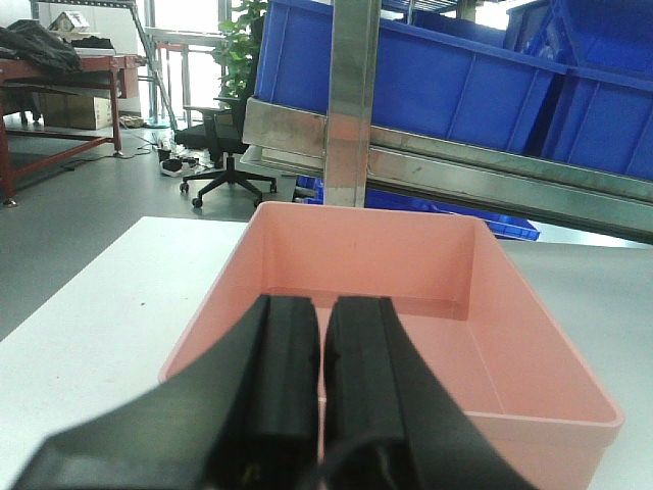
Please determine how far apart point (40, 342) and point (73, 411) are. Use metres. 0.10 metres
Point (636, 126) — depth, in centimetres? 78 centimetres
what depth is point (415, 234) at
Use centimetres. 53 centimetres
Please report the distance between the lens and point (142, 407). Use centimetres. 7 centimetres
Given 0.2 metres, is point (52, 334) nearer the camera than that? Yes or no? no
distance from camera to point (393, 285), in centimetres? 56 centimetres
